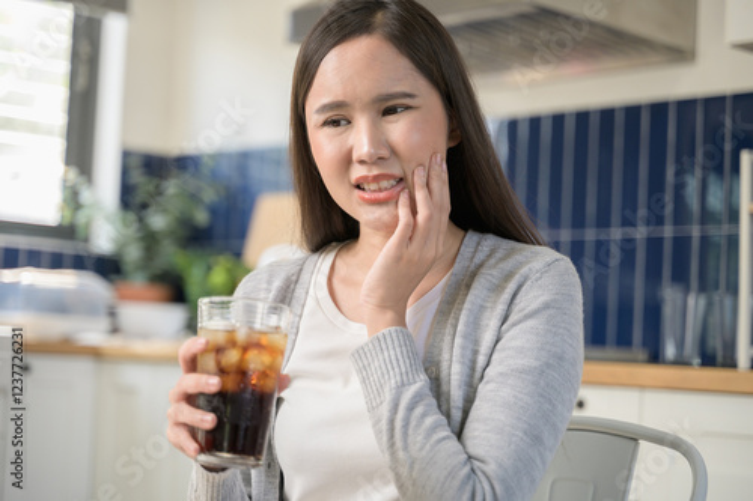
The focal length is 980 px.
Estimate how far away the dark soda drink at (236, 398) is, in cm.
76.6
